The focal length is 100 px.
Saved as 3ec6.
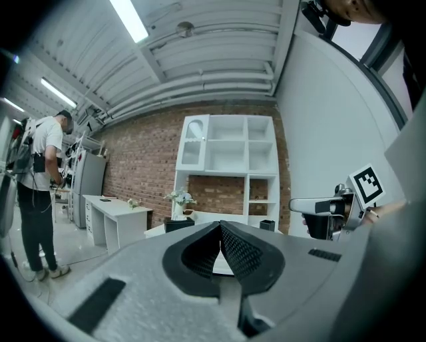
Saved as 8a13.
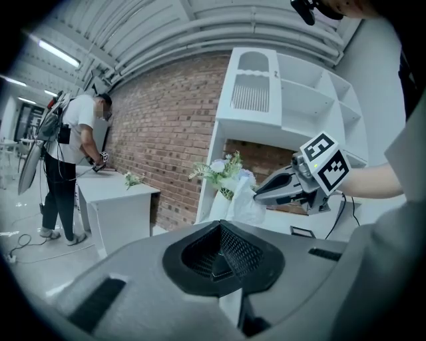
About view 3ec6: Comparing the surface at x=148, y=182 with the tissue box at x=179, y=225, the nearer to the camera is the tissue box at x=179, y=225.
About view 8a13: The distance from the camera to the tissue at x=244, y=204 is 19.4 cm.
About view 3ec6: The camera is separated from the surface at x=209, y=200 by 115.6 cm.
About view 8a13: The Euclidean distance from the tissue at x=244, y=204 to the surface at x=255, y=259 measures 14.5 cm.
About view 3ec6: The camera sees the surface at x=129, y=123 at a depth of 170.2 cm.
